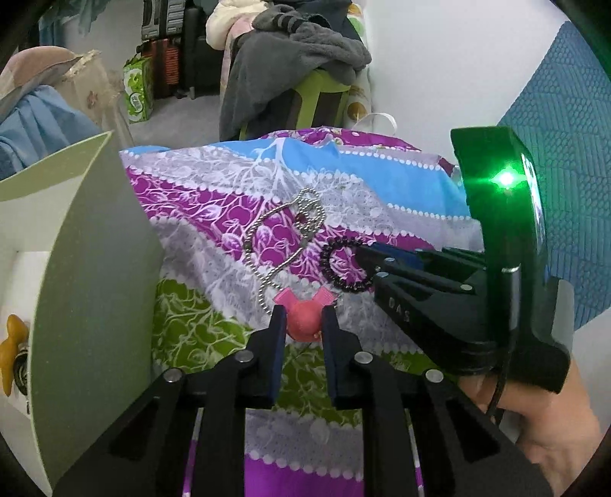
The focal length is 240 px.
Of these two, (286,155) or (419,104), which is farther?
(419,104)

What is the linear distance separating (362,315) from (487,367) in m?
0.113

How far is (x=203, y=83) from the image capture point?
101.6 cm

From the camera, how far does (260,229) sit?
0.183 metres

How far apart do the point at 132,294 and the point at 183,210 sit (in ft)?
0.296

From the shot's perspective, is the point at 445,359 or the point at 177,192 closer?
the point at 445,359

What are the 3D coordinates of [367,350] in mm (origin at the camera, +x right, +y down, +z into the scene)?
(49, 73, 159)

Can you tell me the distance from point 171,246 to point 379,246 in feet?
0.536

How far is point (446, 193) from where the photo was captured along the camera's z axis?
0.248 meters

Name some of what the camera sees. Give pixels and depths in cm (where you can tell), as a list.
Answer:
- pink bow-shaped pendant (303, 323): 11.9 cm
- dark beaded bracelet (343, 263)
- silver ball chain (282, 229)

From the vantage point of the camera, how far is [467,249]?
9.26 inches

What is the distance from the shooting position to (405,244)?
210 millimetres

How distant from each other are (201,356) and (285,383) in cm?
5.5

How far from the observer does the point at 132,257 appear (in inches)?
4.12

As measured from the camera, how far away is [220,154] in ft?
0.686

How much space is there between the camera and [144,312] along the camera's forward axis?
11.7 centimetres

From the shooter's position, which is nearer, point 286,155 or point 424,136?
point 286,155

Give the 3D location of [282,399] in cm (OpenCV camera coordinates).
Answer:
(-1.3, 9.2, 12.5)
